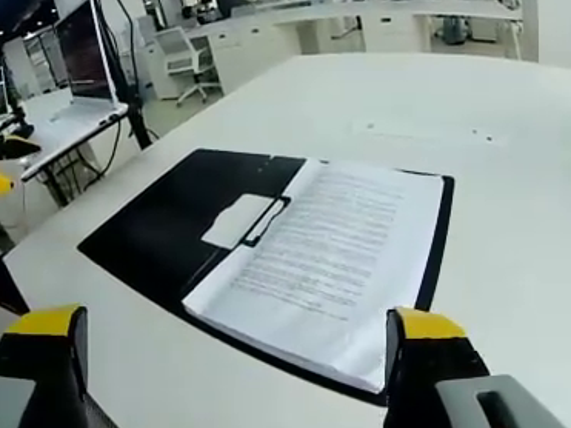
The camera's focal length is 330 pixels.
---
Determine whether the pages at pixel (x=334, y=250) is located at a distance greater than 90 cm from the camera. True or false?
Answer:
False.
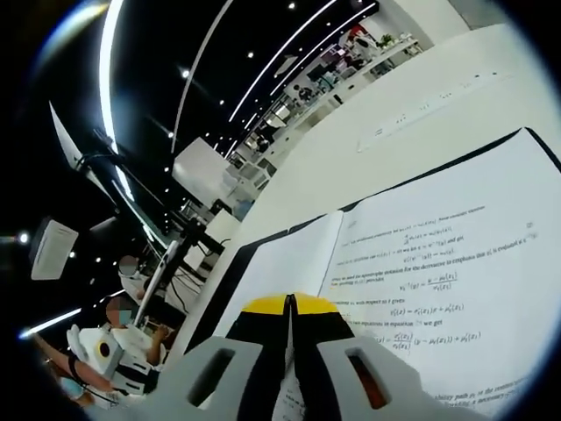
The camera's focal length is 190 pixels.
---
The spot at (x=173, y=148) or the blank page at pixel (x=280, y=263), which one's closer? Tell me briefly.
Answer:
The blank page at pixel (x=280, y=263) is in front.
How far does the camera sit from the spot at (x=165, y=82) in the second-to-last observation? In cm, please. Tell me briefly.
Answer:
Maybe 331.1 cm.
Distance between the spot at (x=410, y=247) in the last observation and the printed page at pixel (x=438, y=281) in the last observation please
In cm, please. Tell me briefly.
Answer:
Roughly 2.9 cm in a straight line.
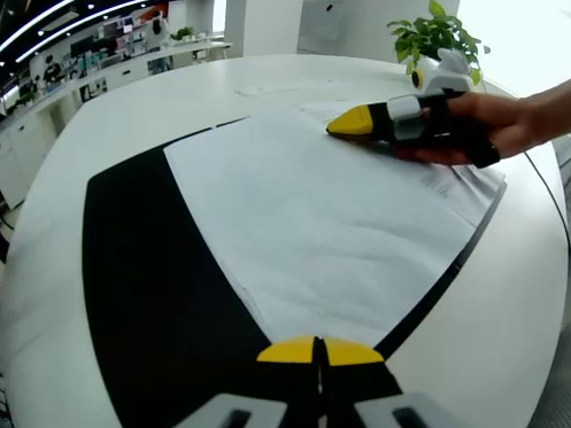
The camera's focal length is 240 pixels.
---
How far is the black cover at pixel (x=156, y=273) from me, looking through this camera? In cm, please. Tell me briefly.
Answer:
Depth: 14.7 cm.
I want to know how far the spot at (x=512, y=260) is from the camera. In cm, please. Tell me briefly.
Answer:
15.4 cm from the camera.
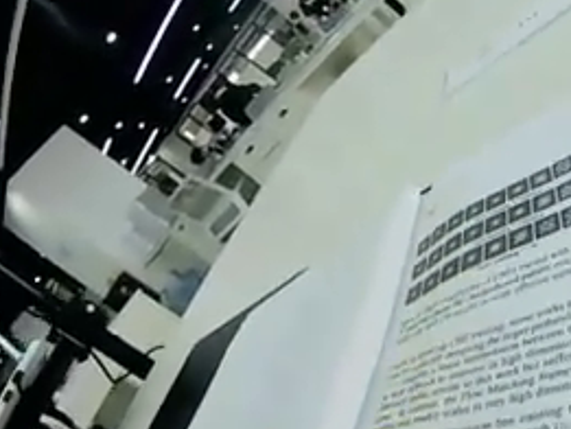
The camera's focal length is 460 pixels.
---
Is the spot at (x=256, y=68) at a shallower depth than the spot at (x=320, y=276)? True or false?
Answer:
False.
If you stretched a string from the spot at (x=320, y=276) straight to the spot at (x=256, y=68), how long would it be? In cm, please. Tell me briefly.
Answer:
My estimate is 557.8 cm.
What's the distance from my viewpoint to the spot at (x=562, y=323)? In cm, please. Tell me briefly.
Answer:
Approximately 9.6 cm.
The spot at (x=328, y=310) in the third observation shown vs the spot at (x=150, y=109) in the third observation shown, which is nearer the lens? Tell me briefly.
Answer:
The spot at (x=328, y=310) in the third observation shown, by the look of it.
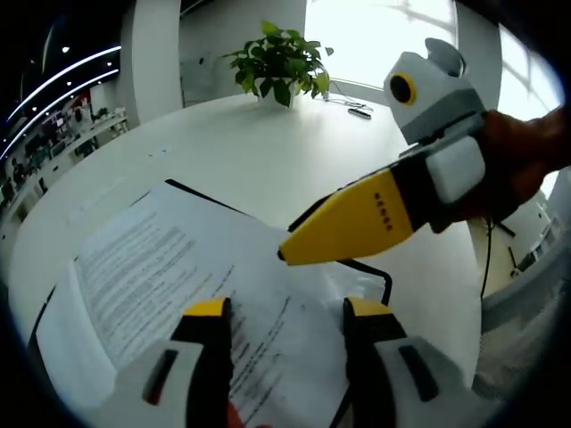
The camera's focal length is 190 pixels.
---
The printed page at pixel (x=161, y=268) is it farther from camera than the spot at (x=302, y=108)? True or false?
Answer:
False.
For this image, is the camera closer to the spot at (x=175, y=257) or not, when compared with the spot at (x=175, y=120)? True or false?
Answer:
True.
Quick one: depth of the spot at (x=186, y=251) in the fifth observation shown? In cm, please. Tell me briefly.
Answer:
It's about 14.9 cm away.
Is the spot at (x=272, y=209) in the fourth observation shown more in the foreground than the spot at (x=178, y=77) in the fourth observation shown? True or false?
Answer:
True.
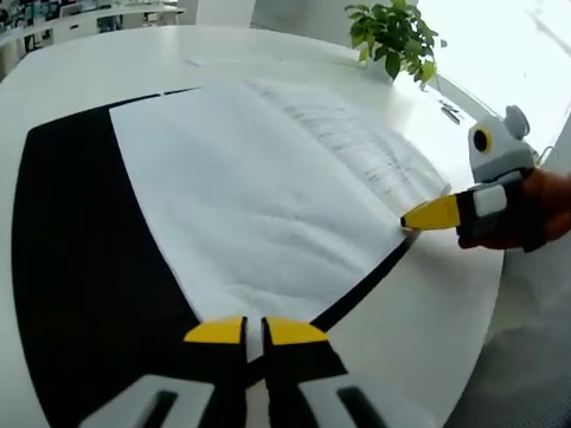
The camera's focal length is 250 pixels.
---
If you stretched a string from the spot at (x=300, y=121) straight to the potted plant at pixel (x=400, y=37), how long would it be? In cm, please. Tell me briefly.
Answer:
About 72.2 cm apart.
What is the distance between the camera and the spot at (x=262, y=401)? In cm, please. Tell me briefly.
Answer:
Approximately 10.3 cm.
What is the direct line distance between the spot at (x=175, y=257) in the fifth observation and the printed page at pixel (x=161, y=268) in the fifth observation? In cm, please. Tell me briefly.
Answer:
I get 1.8 cm.
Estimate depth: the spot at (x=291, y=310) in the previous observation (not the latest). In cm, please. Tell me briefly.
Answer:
Approximately 11.5 cm.
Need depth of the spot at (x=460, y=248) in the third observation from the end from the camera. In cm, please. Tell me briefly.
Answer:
I'd say 15.8 cm.
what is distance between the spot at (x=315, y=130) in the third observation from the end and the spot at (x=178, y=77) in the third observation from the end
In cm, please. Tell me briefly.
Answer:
Looks like 535.8 cm.
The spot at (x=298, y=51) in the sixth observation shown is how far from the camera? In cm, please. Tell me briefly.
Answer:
Roughly 69.0 cm.
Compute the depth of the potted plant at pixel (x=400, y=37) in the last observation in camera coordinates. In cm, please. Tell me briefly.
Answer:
About 63.9 cm.
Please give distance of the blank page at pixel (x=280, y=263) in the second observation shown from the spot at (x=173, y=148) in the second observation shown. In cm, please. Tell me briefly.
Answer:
I'd say 482.9 cm.
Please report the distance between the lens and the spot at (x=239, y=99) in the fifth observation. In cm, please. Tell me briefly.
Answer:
Estimated at 87.9 cm.
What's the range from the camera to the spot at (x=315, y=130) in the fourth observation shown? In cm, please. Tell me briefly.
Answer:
It's roughly 73.3 cm from the lens.
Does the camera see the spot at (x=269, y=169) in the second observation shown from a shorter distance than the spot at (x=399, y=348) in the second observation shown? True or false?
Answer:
False.
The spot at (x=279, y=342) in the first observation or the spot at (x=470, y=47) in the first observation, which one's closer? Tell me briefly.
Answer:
That would be the spot at (x=279, y=342) in the first observation.
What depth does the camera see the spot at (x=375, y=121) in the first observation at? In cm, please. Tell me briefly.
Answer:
I'd say 59.7 cm.
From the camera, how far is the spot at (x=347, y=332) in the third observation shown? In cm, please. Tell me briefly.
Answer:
The depth is 11.9 cm.
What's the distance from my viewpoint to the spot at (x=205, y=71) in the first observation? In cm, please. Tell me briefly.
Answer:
Around 316.4 cm.
